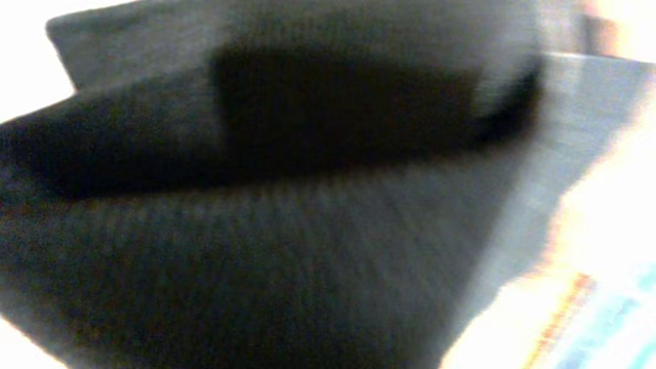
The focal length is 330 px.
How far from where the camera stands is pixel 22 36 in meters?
0.107

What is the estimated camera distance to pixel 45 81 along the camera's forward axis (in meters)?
0.111

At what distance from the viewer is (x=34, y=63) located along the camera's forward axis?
0.109m
